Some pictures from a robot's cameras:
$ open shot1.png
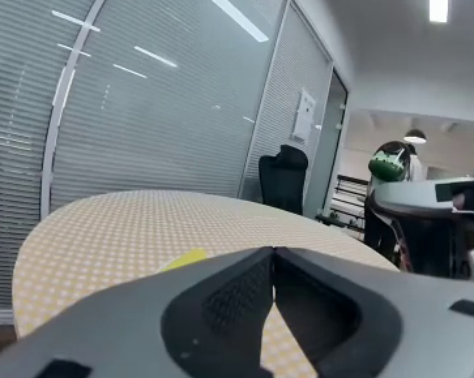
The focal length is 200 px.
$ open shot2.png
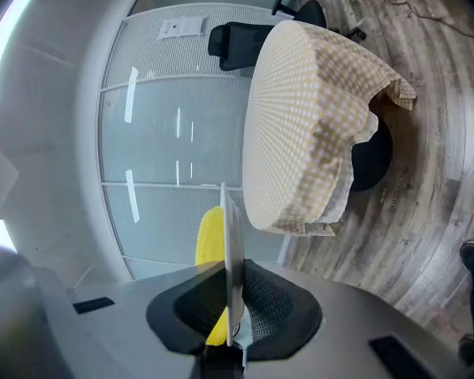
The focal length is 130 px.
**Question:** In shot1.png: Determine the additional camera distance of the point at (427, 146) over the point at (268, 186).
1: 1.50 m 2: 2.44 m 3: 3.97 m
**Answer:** 1

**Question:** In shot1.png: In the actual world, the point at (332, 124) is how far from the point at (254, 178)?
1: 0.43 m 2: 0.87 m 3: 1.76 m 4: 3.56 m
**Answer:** 3

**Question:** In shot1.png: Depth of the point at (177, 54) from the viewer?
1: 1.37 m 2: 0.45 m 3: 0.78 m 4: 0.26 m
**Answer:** 3

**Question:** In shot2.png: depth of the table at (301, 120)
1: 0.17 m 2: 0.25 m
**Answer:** 2

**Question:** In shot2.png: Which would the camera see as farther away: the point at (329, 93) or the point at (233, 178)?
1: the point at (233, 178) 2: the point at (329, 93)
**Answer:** 1

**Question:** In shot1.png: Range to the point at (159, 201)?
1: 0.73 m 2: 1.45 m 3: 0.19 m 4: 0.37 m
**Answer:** 1

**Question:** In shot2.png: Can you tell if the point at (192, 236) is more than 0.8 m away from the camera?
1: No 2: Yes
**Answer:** 2

